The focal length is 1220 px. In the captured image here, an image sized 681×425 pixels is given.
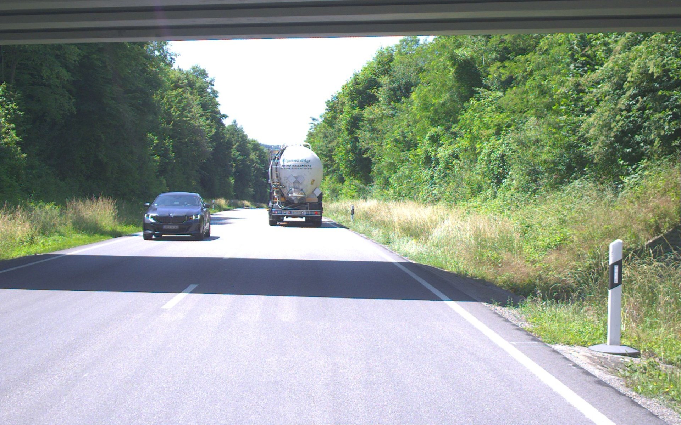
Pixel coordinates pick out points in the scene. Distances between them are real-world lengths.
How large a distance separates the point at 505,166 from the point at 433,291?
29.8 meters

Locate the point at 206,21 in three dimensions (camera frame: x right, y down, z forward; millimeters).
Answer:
(-2599, -3679, 24073)

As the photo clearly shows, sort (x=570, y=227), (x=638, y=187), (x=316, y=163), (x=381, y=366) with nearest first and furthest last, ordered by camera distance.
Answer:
(x=381, y=366) → (x=570, y=227) → (x=638, y=187) → (x=316, y=163)

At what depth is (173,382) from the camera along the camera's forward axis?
9.71 meters

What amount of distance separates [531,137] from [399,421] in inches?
1365

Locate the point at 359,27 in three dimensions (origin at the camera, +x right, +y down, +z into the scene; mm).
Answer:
(444, -3758, 25375)

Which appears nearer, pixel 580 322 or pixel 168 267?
pixel 580 322

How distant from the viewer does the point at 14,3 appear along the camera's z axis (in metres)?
22.2

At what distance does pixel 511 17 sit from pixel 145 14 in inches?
283

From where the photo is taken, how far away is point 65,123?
201 feet

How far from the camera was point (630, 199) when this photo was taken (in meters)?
27.5

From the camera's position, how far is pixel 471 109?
62062 mm

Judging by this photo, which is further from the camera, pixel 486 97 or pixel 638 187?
pixel 486 97

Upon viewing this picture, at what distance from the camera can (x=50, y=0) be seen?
22.1 meters

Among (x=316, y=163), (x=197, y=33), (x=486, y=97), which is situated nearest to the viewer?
(x=197, y=33)

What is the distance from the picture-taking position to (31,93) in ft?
168

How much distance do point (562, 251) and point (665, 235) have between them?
107 inches

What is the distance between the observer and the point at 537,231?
2938cm

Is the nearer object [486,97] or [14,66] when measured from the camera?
[14,66]

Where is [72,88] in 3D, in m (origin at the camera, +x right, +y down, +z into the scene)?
(-13.05, -5.87, 59.73)

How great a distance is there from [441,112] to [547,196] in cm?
2262

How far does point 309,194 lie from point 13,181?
14.5 m

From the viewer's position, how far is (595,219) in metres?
27.0
